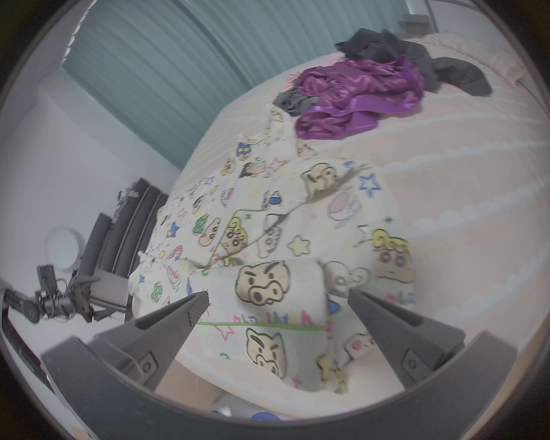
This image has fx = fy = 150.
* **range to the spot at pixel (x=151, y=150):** 157.1 centimeters
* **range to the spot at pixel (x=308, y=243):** 14.6 centimeters
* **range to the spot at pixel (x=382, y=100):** 16.6 centimeters
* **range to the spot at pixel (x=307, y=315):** 9.6 centimeters
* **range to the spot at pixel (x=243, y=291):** 12.5 centimeters
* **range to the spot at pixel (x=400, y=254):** 9.8 centimeters
